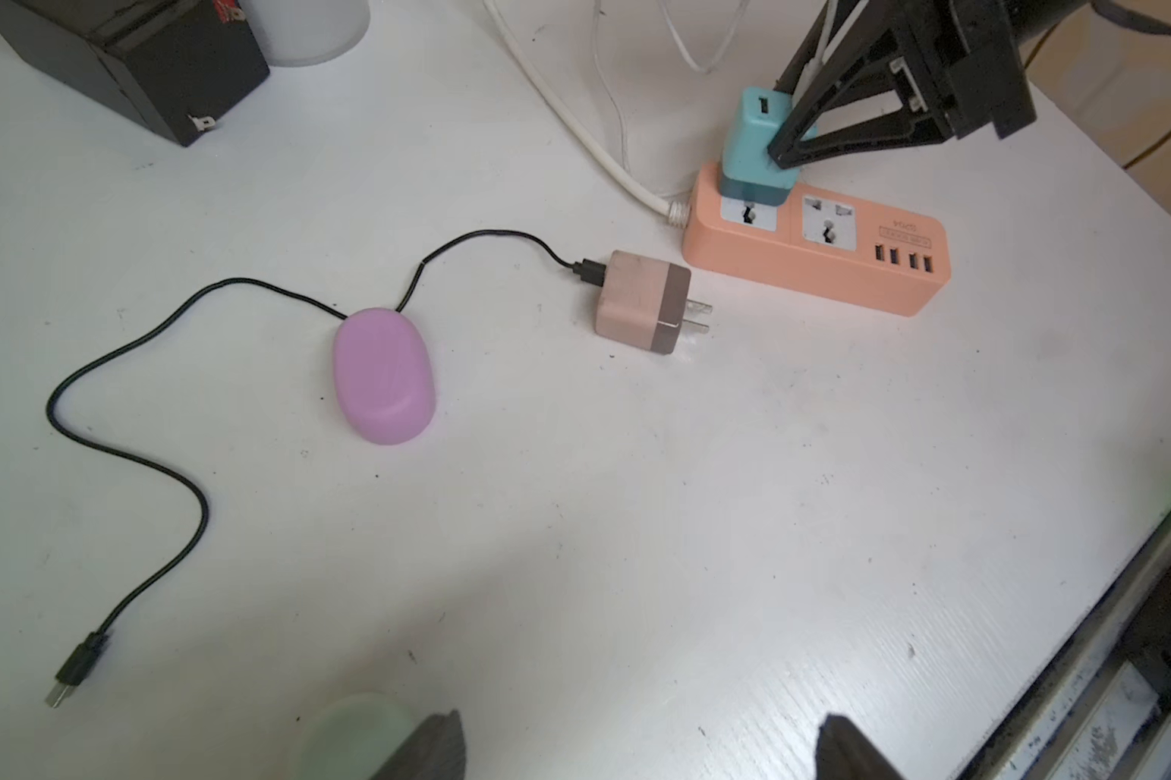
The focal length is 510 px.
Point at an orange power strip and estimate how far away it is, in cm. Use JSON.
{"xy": [831, 244], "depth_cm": 29.1}
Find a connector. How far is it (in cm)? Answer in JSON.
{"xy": [87, 652], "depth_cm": 19.1}
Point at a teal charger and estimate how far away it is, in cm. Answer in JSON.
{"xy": [755, 181], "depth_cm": 28.0}
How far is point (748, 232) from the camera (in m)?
0.284
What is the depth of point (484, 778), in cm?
20.4
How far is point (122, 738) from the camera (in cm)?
19.0
